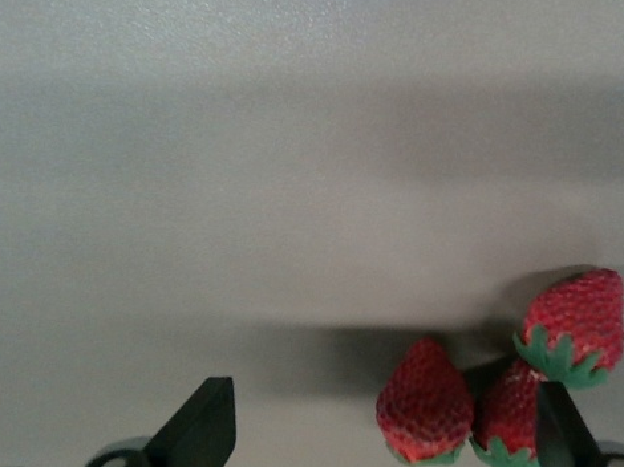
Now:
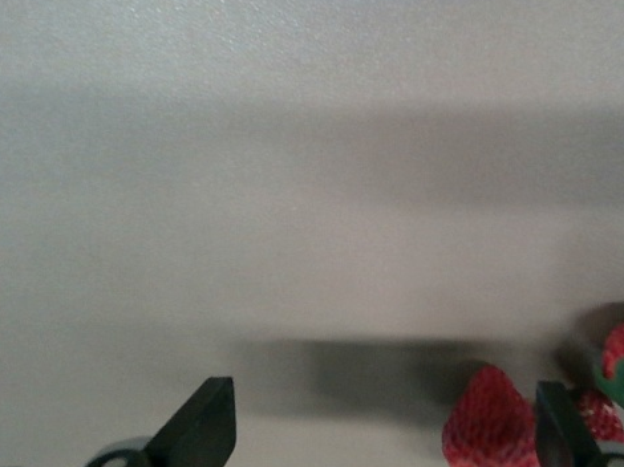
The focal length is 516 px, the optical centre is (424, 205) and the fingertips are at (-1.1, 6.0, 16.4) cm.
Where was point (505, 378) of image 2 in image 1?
[438, 350]
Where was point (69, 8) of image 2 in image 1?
out of view
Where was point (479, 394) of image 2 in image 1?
[416, 366]
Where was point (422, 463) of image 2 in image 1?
[370, 435]
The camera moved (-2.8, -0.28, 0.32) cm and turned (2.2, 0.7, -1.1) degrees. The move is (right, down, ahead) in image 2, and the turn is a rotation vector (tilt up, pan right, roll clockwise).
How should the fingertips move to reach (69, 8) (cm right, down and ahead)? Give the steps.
Match in image 1: out of view, so can't triangulate
Estimated depth ≈ 15.2 cm
Right of the camera ≈ -10.6 cm
Down from the camera ≈ -5.9 cm
Offset = (right, down, depth) - fingertips = (-10.6, -5.9, 15.2) - (-1.1, 6.0, 16.4) = (-9.5, -11.9, -1.2) cm
Would closing now pinch that exact spot? no
